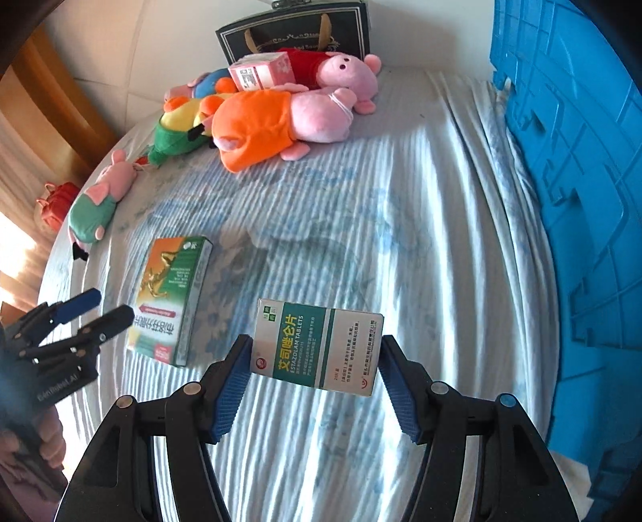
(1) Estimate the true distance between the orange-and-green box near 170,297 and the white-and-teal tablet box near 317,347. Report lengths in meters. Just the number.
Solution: 0.184
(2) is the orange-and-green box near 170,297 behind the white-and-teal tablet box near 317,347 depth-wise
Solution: Yep
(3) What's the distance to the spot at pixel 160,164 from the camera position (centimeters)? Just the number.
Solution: 34.0
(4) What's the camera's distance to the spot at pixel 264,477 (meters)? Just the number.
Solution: 0.159
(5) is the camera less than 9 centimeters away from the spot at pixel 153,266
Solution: Nope
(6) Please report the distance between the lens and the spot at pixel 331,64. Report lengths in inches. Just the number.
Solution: 9.6
